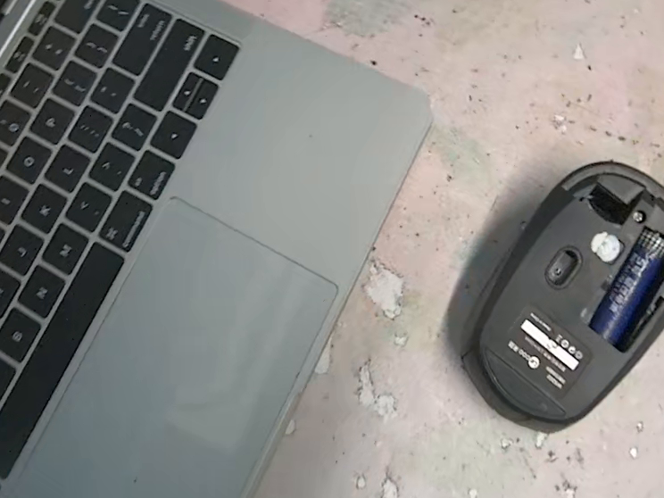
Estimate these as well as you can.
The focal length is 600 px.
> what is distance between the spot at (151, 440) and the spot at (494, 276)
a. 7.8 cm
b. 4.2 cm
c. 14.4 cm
c. 14.4 cm
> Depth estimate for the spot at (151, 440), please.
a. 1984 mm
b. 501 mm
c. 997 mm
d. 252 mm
d. 252 mm
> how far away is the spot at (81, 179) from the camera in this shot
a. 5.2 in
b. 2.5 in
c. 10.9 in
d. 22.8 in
c. 10.9 in
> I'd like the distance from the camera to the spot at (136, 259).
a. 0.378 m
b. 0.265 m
b. 0.265 m
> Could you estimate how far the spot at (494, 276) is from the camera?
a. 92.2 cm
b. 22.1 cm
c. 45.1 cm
b. 22.1 cm
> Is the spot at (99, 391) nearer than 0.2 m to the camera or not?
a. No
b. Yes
a. No
